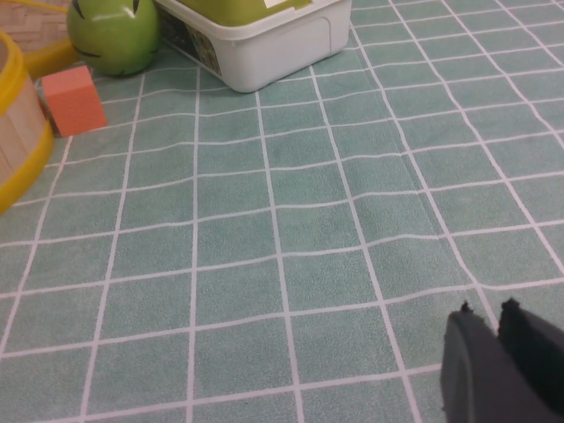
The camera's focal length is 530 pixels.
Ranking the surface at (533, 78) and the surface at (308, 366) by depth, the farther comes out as the surface at (533, 78).
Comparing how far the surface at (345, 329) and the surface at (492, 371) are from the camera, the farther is the surface at (345, 329).
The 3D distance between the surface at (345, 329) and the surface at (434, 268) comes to 2.4 inches.
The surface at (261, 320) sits 10.6 inches from the camera.
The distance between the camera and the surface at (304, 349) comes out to 10.0 inches.
